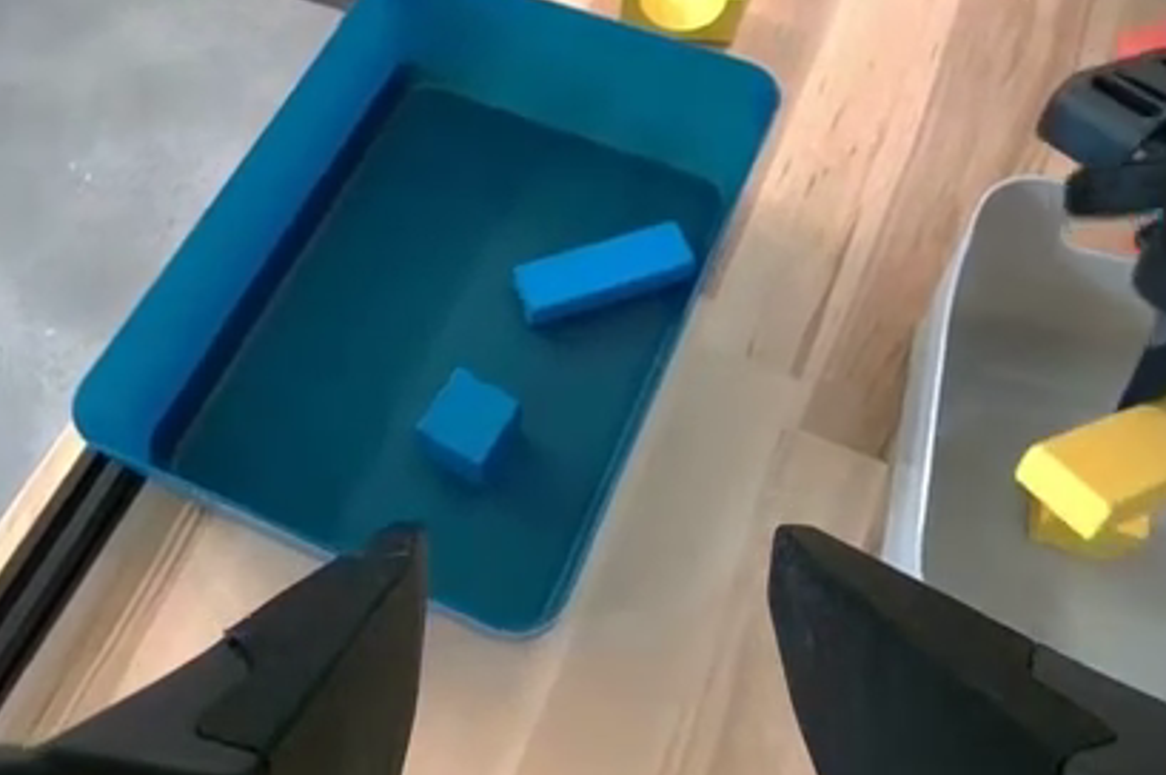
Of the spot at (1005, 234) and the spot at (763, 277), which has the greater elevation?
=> The spot at (1005, 234)
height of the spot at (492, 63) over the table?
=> 27 mm
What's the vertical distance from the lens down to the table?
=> 351 mm
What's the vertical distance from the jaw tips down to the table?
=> 244 mm
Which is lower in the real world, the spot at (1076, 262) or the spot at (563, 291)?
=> The spot at (563, 291)
